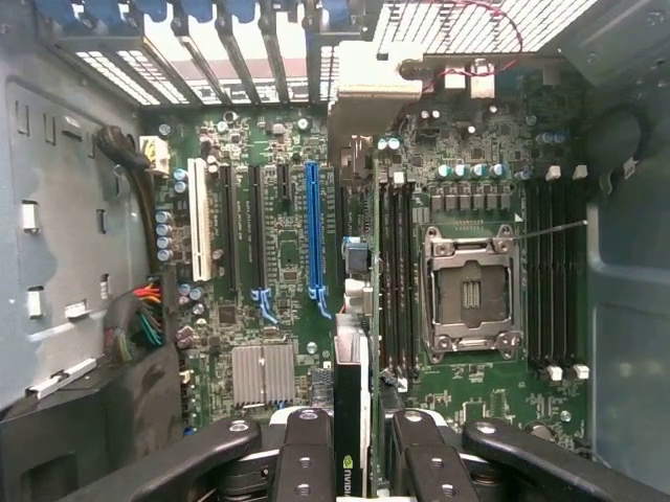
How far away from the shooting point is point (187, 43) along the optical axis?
0.652 feet

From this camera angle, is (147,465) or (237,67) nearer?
(147,465)

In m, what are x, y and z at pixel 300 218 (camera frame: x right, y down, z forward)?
(-0.024, -0.028, 0.304)

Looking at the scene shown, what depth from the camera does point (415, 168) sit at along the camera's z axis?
0.305m

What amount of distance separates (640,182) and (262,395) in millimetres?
295

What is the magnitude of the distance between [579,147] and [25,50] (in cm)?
34.6

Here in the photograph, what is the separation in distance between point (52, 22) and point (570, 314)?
364mm

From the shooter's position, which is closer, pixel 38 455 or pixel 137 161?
pixel 38 455

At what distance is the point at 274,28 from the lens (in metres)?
0.193

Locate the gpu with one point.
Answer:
(350, 408)

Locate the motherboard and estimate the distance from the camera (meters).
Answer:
(284, 251), 0.304 meters

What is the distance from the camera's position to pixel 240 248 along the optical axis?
0.992 ft

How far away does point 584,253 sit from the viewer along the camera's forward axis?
0.313 meters

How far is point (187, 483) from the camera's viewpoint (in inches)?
3.22

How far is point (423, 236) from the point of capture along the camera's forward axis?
12.05 inches

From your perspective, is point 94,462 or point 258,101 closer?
point 94,462

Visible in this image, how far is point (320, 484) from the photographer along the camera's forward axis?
0.075 meters

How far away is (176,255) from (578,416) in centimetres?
33.2

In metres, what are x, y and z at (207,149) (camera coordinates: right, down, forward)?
(-0.092, -0.078, 0.298)
